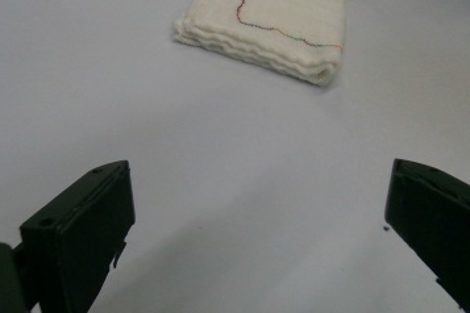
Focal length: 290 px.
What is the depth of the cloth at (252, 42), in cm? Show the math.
Physical size: about 13.5 cm
Edges: (181, 42), (344, 42)
Size in the image = 344 - 181 = 163 px
Distance from the camera = focal length * physical size / size in the image = 290 * 13.5 / 163 = 24.0 cm
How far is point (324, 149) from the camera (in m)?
0.180
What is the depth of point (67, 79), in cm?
18.4
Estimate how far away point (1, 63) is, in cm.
18.4
